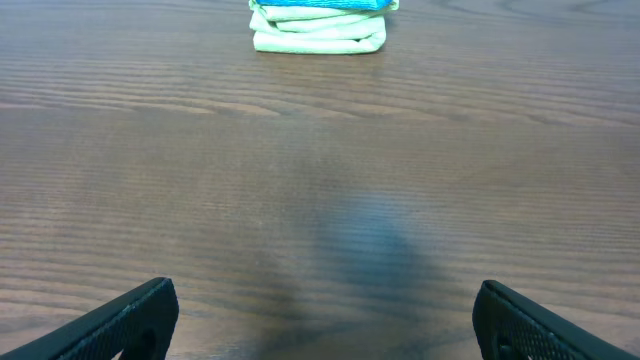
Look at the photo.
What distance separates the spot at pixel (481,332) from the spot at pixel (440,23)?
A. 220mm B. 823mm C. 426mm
C. 426mm

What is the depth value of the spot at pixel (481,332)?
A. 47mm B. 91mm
B. 91mm

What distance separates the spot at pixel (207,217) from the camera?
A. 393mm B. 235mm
B. 235mm

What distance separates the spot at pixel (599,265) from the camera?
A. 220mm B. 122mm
A. 220mm

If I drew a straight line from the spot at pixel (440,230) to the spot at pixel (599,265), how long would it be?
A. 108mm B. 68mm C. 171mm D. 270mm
A. 108mm

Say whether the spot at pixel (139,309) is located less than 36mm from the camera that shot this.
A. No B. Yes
A. No

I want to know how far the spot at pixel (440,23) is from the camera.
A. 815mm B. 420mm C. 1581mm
B. 420mm

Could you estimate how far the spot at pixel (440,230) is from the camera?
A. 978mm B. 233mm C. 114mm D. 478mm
B. 233mm

